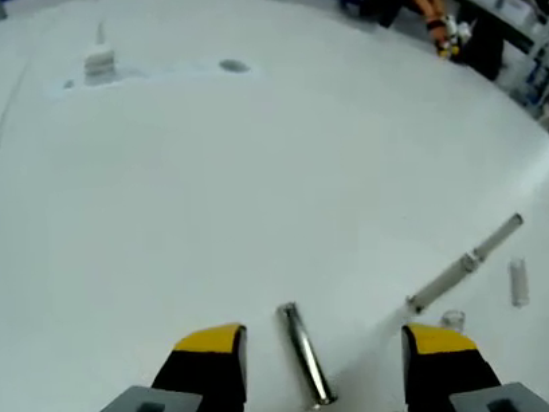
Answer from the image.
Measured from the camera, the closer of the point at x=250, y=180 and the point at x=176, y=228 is the point at x=176, y=228.
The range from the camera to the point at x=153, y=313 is 136 mm.
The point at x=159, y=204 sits 181 mm from the camera.
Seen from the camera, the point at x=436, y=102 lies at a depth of 475 mm.
